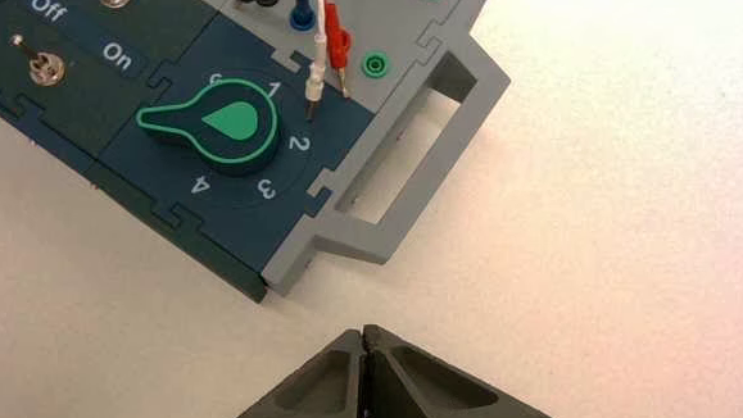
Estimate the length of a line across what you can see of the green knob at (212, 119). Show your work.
Real size ~ 3.8 cm
Edge pixels: (196, 150), (234, 79)
Size in pixels = sqrt((234 - 196)**2 + (150 - 79)**2) = 81 px
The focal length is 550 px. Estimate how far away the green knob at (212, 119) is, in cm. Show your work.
Distance from the camera = focal length * real size / size in pixels = 550 * 3.8 / 81 = 25.8 cm
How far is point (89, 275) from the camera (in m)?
0.346
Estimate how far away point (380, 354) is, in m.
0.117
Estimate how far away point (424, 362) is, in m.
0.110
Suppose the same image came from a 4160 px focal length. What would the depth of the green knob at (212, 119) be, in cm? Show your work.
Distance from the camera = focal length * real size / size in pixels = 4160 * 3.8 / 81 = 195.2 cm
